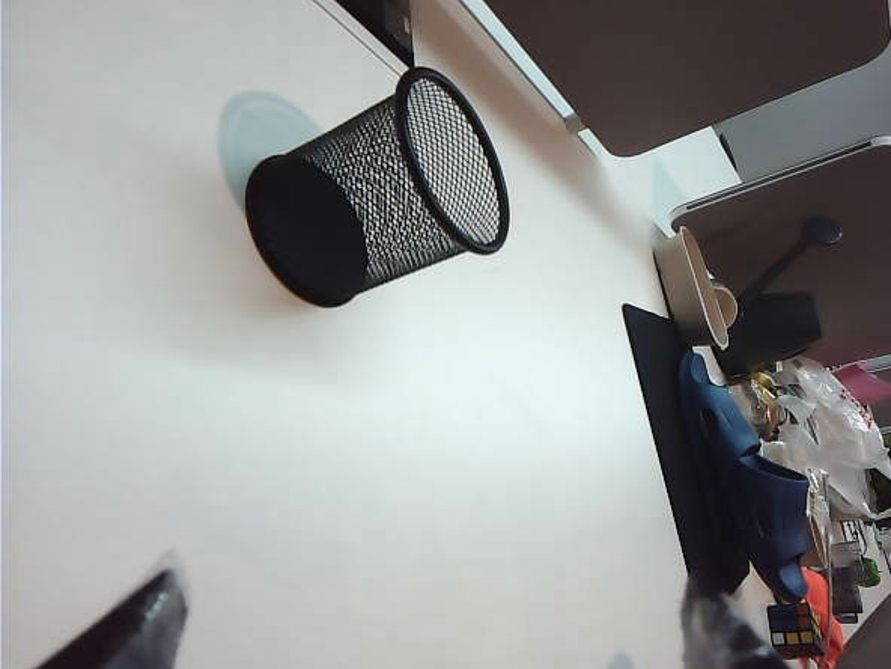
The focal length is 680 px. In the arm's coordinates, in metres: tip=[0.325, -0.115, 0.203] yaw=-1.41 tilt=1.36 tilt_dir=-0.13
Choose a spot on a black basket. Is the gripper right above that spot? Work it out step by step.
Black basket: pixel (396, 192)
Where the gripper would land: left of the image
Gap right in the image ≈ 0.052 m
Gap up in the image ≈ 0.201 m
Image right, in the arm's axes = (cos(yaw), sin(yaw)) = (cos(-1.41), sin(-1.41)) = (0.160, -0.987)
Image up, in the arm's axes = (-sin(yaw), cos(yaw)) = (0.987, 0.160)
Move = gap right * image right + gap up * image up = 0.052 * (0.160, -0.987) + 0.201 * (0.987, 0.160) = (0.207, -0.019) m
Target = tip + move = (0.325, -0.115) + (0.207, -0.019) = (0.532, -0.134) m
Length of the move = sqrt(0.207^2 + (-0.019)^2) = 0.208 m
Lined up (within 0.02 m)? 0.208 >= 0.02, so no
